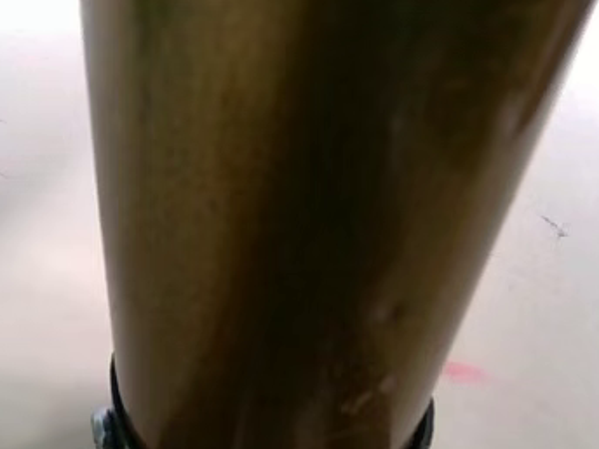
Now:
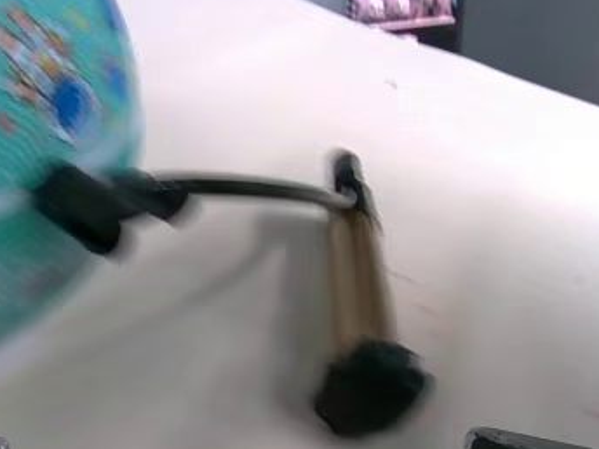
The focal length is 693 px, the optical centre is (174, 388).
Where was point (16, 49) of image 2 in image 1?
out of view
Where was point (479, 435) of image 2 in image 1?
on the gripper
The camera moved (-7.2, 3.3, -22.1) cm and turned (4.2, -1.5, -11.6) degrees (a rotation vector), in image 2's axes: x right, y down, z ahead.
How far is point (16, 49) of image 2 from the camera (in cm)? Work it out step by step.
In image 1: out of view, so can't triangulate
Depth ≈ 18.3 cm
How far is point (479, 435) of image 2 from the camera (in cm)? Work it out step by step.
In image 1: it moves with the camera, so can't triangulate
Depth ≈ 10.3 cm
